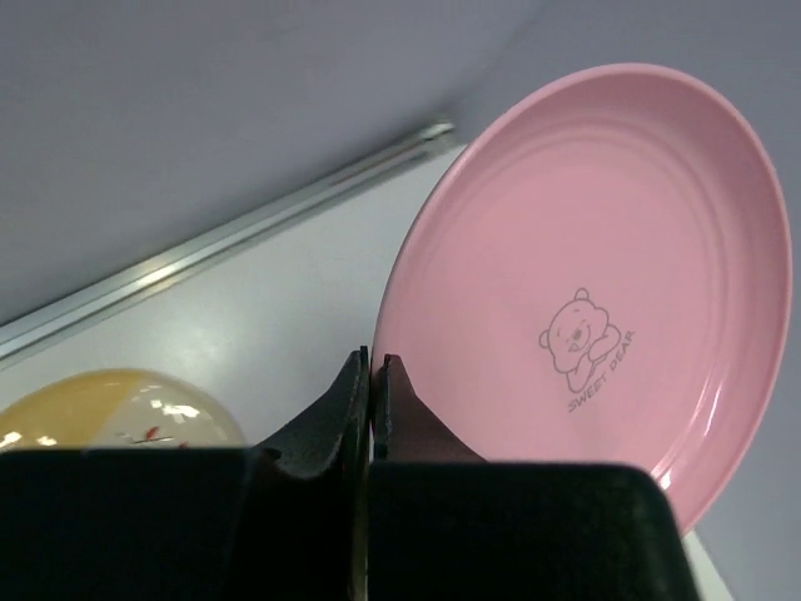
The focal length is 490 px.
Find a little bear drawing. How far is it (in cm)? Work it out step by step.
Position in the image: (580, 337)
Edges: (554, 367), (605, 312)
Size in pixels = √((605 − 554)² + (367 − 312)²) = 75 px
Physical size ≈ 3.1 cm
Distance = focal length × physical size / size in pixels = 490 × 3.1 / 75 = 20.3 cm
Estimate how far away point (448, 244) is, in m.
0.153
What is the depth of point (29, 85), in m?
0.202
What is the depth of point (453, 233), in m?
0.152
